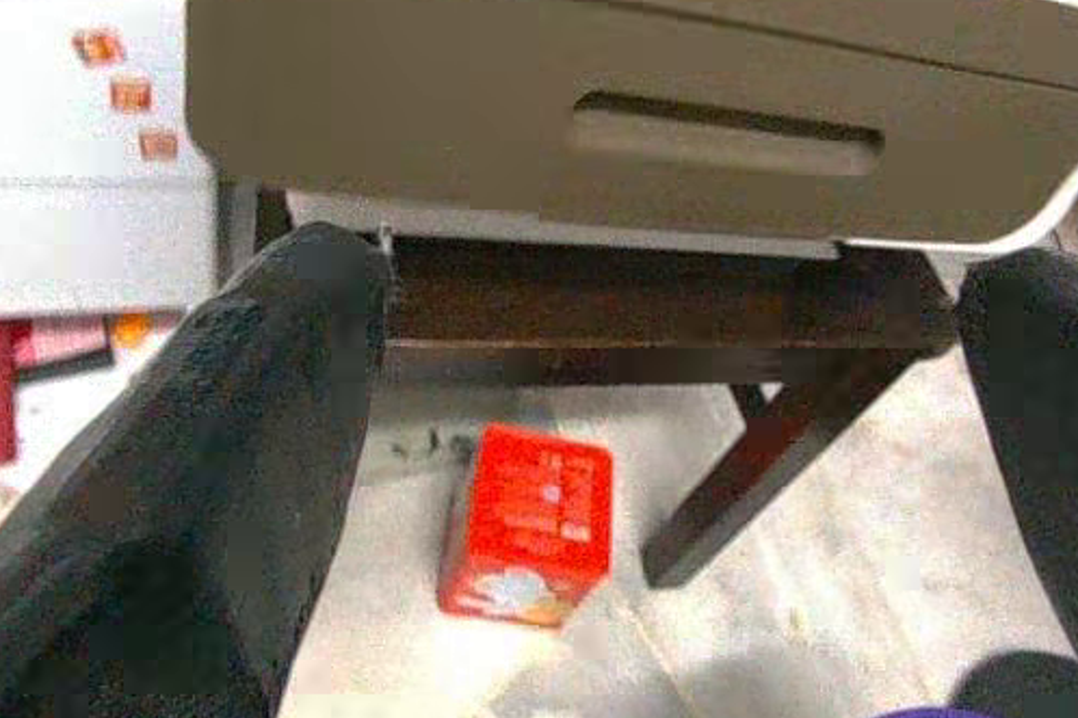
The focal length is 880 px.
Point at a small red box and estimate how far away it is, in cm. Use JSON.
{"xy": [531, 522], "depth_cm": 67.9}
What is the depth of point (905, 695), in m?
0.827
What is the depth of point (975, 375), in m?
0.101
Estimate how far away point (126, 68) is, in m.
0.457
